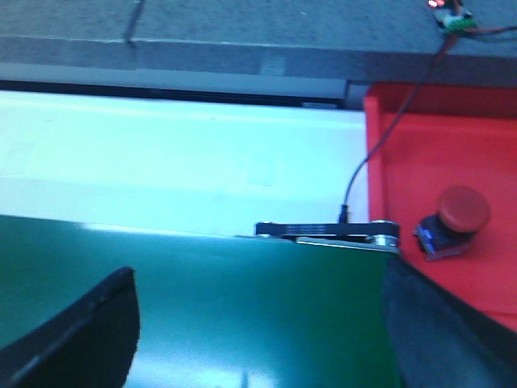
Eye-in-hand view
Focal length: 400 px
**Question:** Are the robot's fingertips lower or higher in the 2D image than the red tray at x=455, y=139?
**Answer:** lower

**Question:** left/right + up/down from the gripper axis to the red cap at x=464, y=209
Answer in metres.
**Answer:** right by 0.157 m / down by 0.056 m

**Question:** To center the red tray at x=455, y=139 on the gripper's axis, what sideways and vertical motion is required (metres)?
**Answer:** right by 0.208 m / down by 0.034 m

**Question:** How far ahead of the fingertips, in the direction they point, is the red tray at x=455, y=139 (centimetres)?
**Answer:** ~32.2 cm

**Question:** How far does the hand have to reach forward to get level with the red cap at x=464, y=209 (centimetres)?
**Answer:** ~18.7 cm

